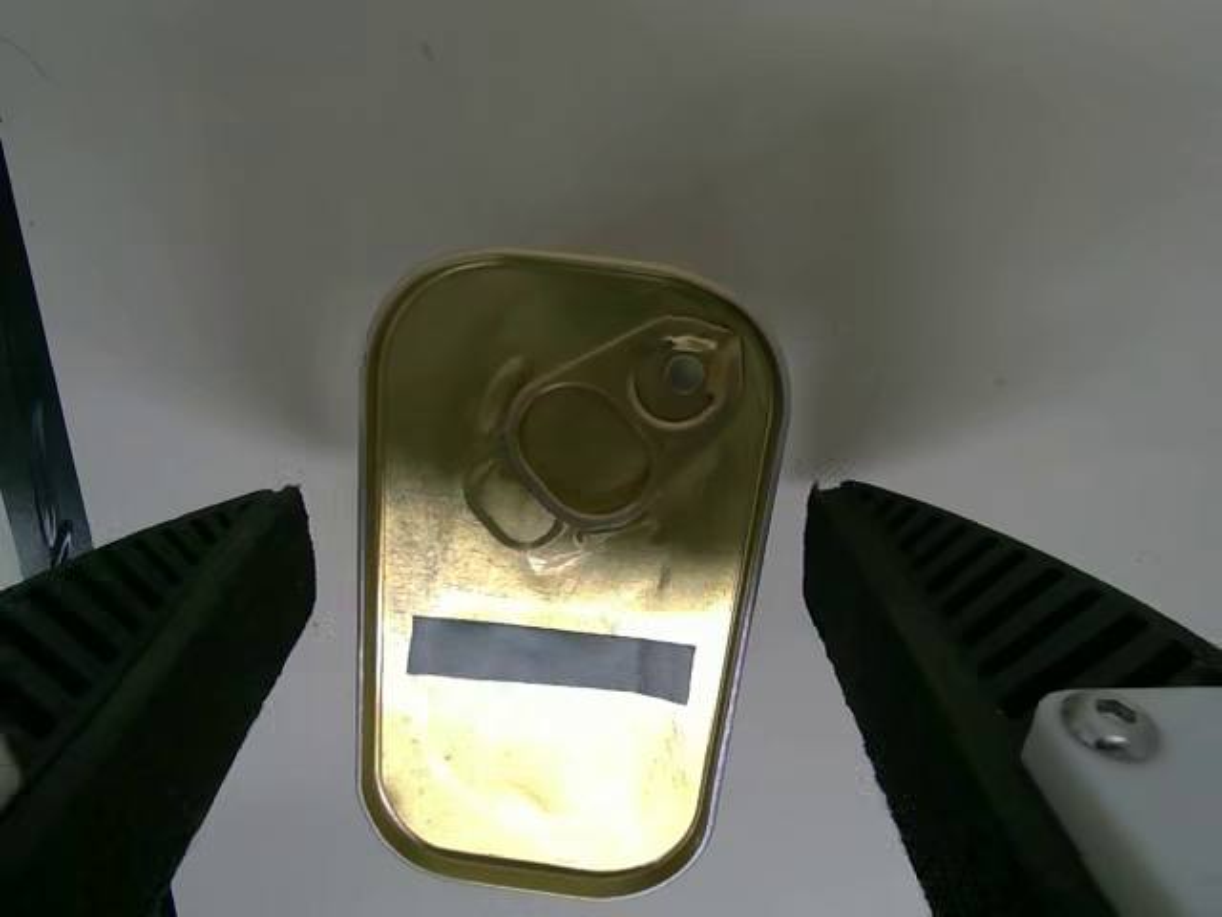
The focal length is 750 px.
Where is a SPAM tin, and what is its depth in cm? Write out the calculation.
Pixel: (554, 763)
Endpoints: (360, 547), (754, 599)
Apparent size = √((754 - 360)² + (599 - 547)²) = 397 px
Actual size ≈ 5.8 cm
Distance from the camera = focal length × actual size / apparent size = 750 × 5.8 / 397 = 11.0 cm
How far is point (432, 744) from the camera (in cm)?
11.9
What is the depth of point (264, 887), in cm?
19.4
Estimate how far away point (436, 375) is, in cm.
10.2
